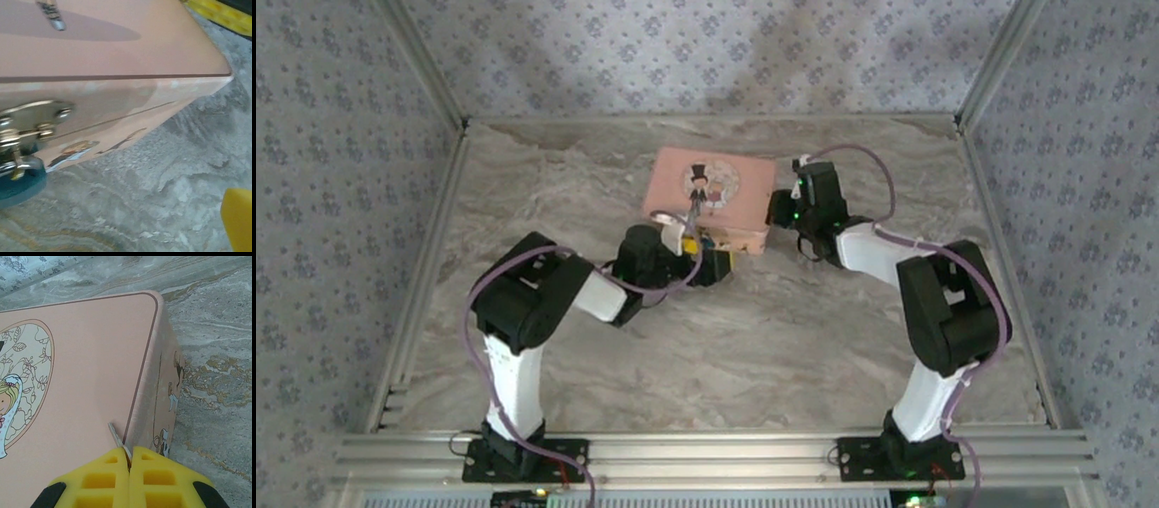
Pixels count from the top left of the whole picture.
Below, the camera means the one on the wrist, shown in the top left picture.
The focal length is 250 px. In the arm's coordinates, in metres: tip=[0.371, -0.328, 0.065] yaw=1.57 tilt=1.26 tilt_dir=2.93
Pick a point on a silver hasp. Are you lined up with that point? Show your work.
Silver hasp: at (26, 122)
Going straight down, the gripper lands at: (50, 234)
Offset right in the picture ≈ -0.038 m
Offset up in the picture ≈ 0.003 m
Picture right, in the arm's axes = (cos(yaw), sin(yaw)) = (cos(1.57), sin(1.57)) = (0.001, 1.000)
Picture up, in the arm's axes = (-sin(yaw), cos(yaw)) = (-1.000, 0.001)
Move = offset right × picture right + offset up × picture up = -0.038 × (0.001, 1.000) + 0.003 × (-1.000, 0.001) = (-0.003, -0.038) m
Goal = tip + move = (0.371, -0.328) + (-0.003, -0.038) = (0.368, -0.366) m
Length of the move = √((-0.003)² + (-0.038)²) = 0.038 m
Lined up (within 0.02 m)? 0.038 ≥ 0.02, so no
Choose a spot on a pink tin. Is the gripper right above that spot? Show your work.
Pink tin: at (81, 38)
Going straight down, the gripper lands at: (50, 234)
Offset right in the picture ≈ -0.033 m (measured in the arm's xy plane; from this camera angle, the point appears right of the landing spot)
Offset up in the picture ≈ 0.025 m
Picture right, in the arm's axes = (cos(yaw), sin(yaw)) = (cos(1.57), sin(1.57)) = (0.001, 1.000)
Picture up, in the arm's axes = (-sin(yaw), cos(yaw)) = (-1.000, 0.001)
Move = offset right × picture right + offset up × picture up = -0.033 × (0.001, 1.000) + 0.025 × (-1.000, 0.001) = (-0.025, -0.033) m
Goal = tip + move = (0.371, -0.328) + (-0.025, -0.033) = (0.346, -0.361) m
Length of the move = √((-0.025)² + (-0.033)²) = 0.041 m
Lined up (within 0.02 m)? 0.041 ≥ 0.02, so no
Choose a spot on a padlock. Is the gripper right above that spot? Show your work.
Padlock: at (13, 183)
Going straight down, the gripper lands at: (50, 234)
Offset right in the picture ≈ -0.032 m
Offset up in the picture ≈ -0.001 m
Picture right, in the arm's axes = (cos(yaw), sin(yaw)) = (cos(1.57), sin(1.57)) = (0.001, 1.000)
Picture up, in the arm's axes = (-sin(yaw), cos(yaw)) = (-1.000, 0.001)
Move = offset right × picture right + offset up × picture up = -0.032 × (0.001, 1.000) + (-0.001) × (-1.000, 0.001) = (0.001, -0.032) m
Goal = tip + move = (0.371, -0.328) + (0.001, -0.032) = (0.372, -0.360) m
Length of the move = √(0.001² + (-0.032)²) = 0.032 m
Lined up (within 0.02 m)? 0.032 ≥ 0.02, so no
